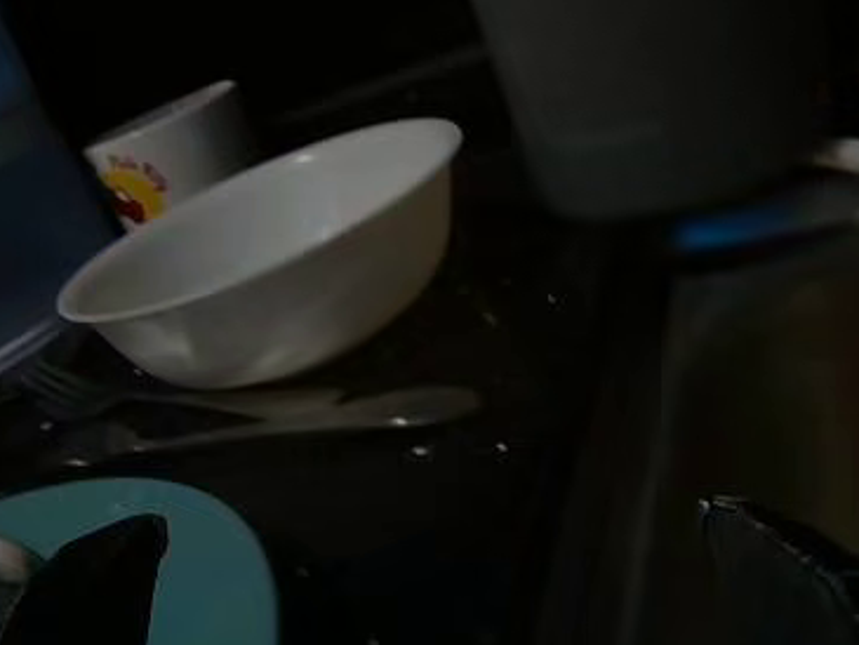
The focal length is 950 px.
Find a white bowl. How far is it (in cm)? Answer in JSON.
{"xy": [278, 267], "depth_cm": 28.0}
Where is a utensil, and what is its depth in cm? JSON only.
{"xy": [457, 406], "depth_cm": 27.2}
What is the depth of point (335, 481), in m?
0.263
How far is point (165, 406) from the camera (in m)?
0.345
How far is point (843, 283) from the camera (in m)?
0.325
